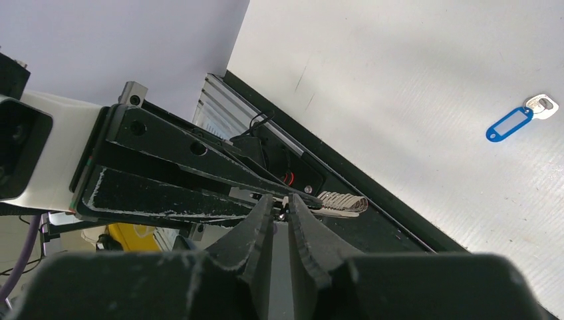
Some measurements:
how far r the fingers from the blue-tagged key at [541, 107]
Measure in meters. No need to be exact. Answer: 0.33
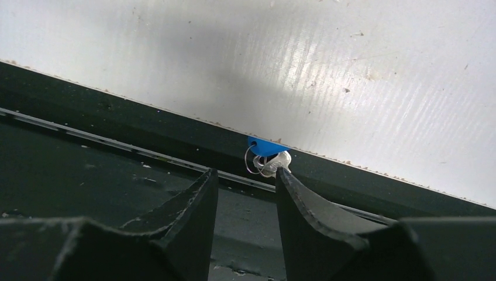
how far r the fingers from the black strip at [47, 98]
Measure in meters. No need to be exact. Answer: 0.14
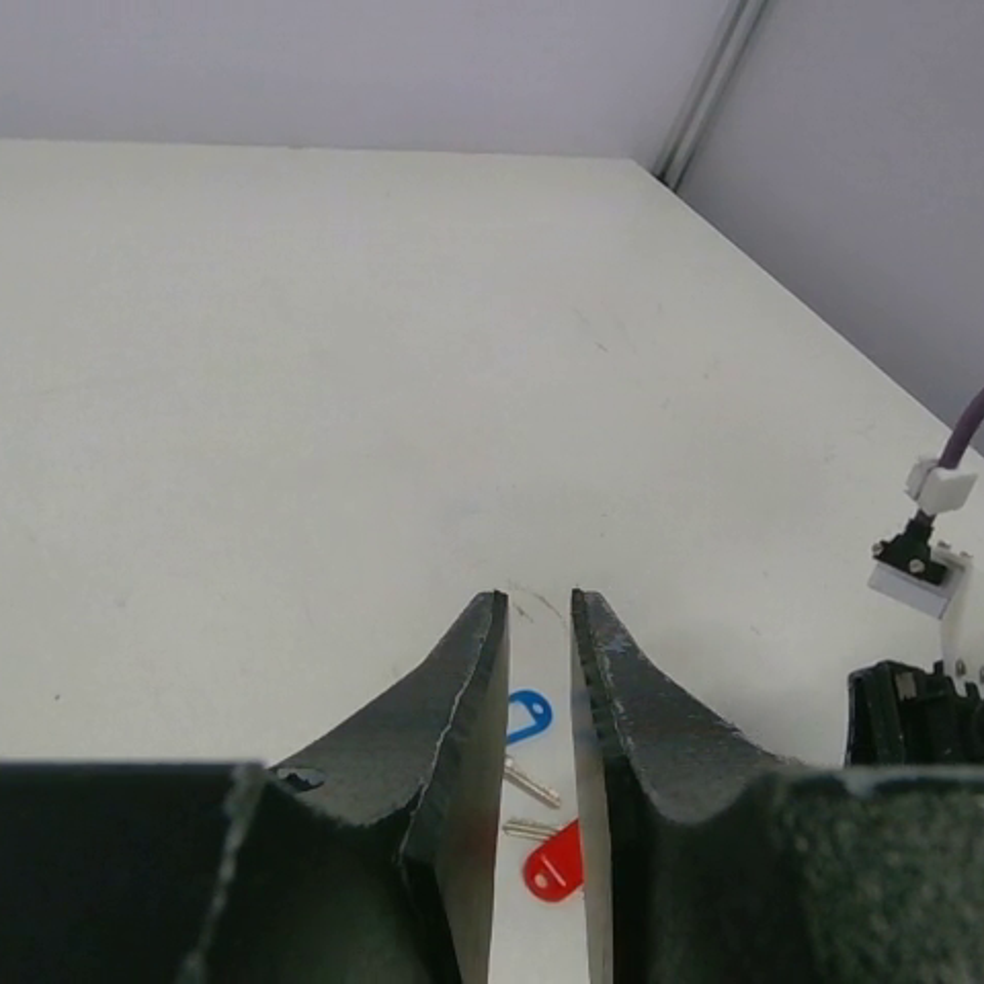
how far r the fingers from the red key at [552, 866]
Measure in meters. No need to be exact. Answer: 0.24
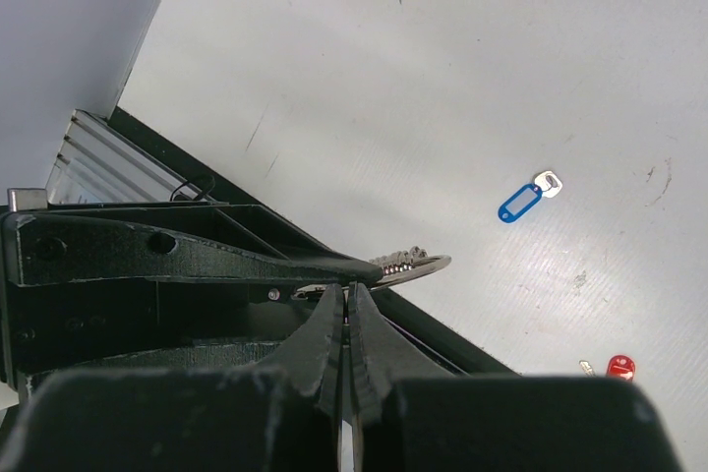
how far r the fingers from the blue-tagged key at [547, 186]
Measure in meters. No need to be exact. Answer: 0.34
